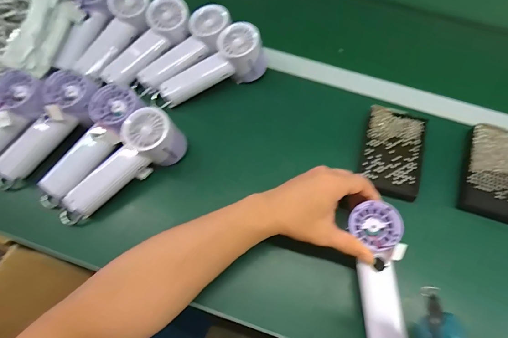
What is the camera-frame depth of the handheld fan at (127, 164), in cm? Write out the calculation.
Opposite edges: (59, 216), (186, 137)
True span parallel to the image plane ≈ 21.0 cm
Apparent span = √((186 − 59)² + (216 − 137)²) = 150 px
Focal length ≈ 290 px
Distance = focal length × true span ÷ apparent span = 290 × 21.0 ÷ 150 = 40.6 cm
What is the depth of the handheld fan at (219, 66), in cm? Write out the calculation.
Opposite edges: (159, 88), (264, 55)
True span parallel to the image plane ≈ 17.9 cm
Apparent span = √((264 − 159)² + (88 − 55)²) = 110 px
Distance = focal length × true span ÷ apparent span = 290 × 17.9 ÷ 110 = 47.2 cm
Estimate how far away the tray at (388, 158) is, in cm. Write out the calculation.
Opposite edges: (401, 112), (385, 194)
True span parallel to the image plane ≈ 12.7 cm
Apparent span = √((401 − 385)² + (194 − 112)²) = 84 px
Distance = focal length × true span ÷ apparent span = 290 × 12.7 ÷ 84 = 43.8 cm
